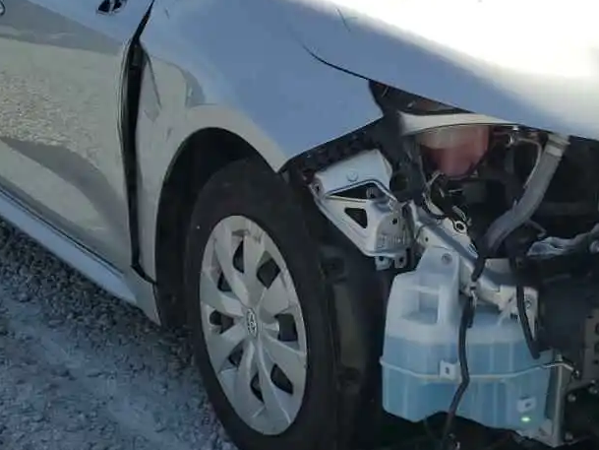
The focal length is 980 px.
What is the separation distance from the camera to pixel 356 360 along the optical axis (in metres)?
2.27

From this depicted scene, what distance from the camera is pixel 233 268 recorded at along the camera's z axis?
8.57 feet

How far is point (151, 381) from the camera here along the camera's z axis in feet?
10.8

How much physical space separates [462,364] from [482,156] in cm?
50

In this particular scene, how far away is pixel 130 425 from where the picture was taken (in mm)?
3039

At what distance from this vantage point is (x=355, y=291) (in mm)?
2249

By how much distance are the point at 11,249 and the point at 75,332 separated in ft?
3.41

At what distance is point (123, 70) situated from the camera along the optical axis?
2.90m

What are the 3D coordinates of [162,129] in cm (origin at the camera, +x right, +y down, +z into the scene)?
(-37, -27, 275)

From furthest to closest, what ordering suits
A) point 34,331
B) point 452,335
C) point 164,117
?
point 34,331 > point 164,117 > point 452,335

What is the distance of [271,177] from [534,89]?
2.46 feet

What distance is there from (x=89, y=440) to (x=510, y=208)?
1496 millimetres

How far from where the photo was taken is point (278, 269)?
2.44 m

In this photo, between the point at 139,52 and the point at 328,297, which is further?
the point at 139,52

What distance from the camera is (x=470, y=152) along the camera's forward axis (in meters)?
2.24

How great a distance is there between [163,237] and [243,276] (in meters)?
0.41

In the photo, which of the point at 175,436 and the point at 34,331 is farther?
the point at 34,331

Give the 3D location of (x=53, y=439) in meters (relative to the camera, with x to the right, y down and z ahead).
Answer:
(-0.70, 0.62, 2.98)

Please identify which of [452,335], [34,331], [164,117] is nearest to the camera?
[452,335]

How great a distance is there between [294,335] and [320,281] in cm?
24

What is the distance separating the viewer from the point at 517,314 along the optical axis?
6.72ft

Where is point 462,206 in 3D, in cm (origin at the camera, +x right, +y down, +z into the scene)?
(38, -4, 226)

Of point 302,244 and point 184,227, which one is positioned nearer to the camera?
point 302,244
